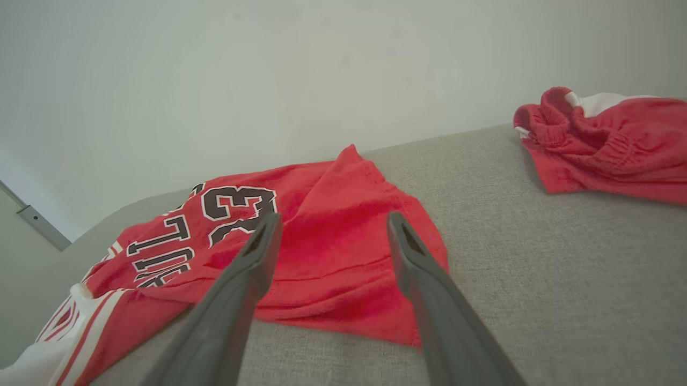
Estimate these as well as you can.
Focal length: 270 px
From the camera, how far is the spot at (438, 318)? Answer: 0.069 m
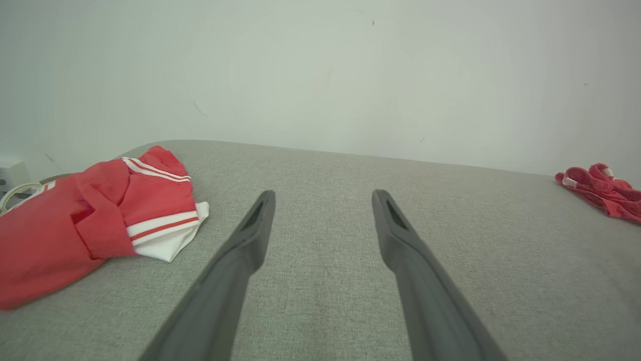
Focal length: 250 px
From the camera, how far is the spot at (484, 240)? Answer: 0.263 m
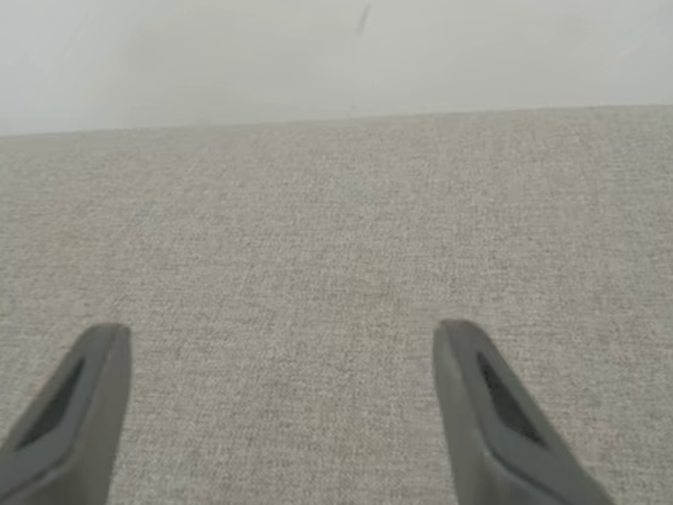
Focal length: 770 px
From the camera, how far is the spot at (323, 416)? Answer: 0.176 m
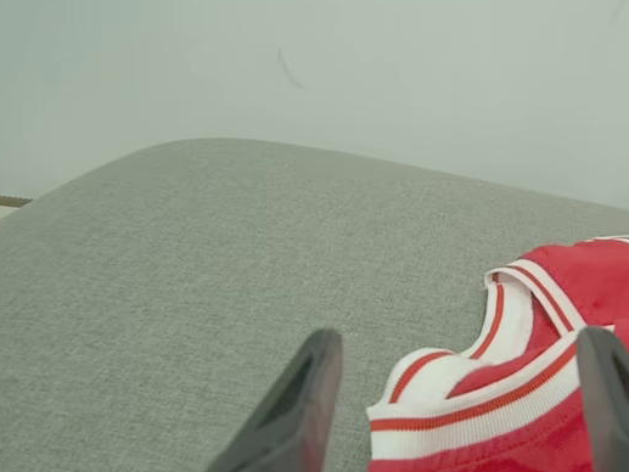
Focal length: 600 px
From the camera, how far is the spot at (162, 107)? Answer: 0.695 m
